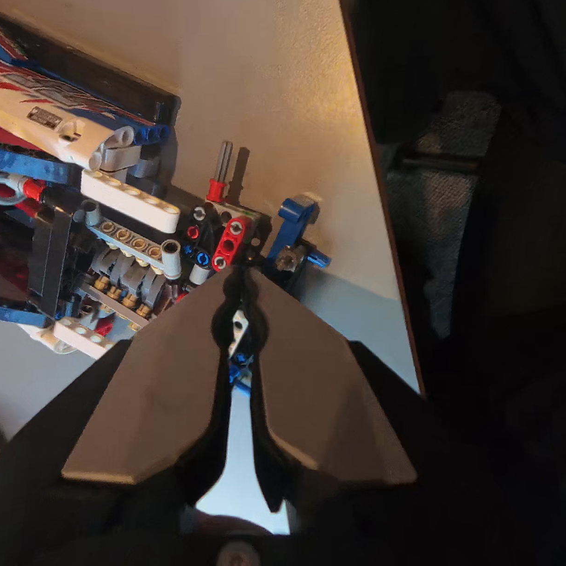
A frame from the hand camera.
Please report the distance between the lens and the lego car at pixel (29, 189).
[a] 3.1 cm [b] 13.3 cm [c] 27.6 cm [d] 6.4 cm
b
How much farther off is pixel (459, 170) than pixel (111, 506)?
[a] 100.7 cm [b] 61.0 cm
b
depth from camera for pixel (99, 43)
[a] 6.5 cm [b] 16.2 cm [c] 4.1 cm [d] 10.3 cm
b
Tell me how far into the scene pixel (529, 268) sits, measured from the camera.
[a] 75.6 cm [b] 33.9 cm [c] 112.8 cm [d] 50.6 cm
b
i need the depth for pixel (405, 219)
[a] 78.1 cm [b] 37.2 cm
a
So how far away from us is pixel (565, 127) in this picture?
[a] 27.2 cm [b] 7.0 cm [c] 3.5 cm [d] 13.8 cm
a
